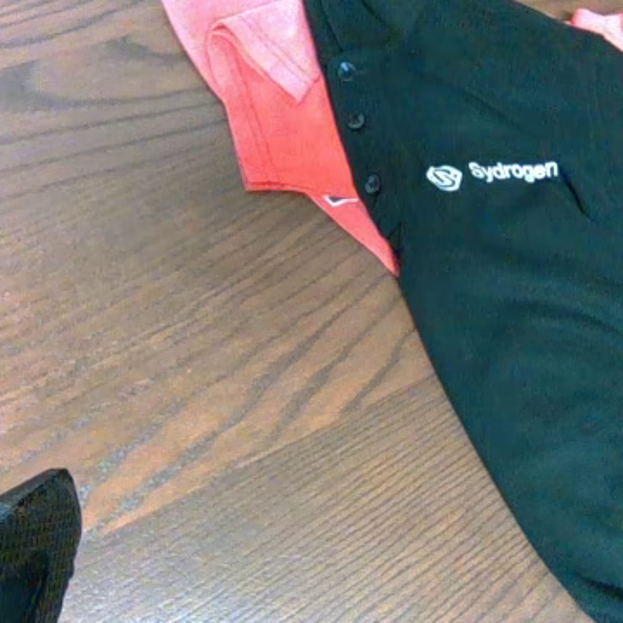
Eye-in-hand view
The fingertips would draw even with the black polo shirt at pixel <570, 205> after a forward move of 28 cm.
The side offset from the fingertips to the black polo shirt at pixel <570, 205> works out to 14 cm right.
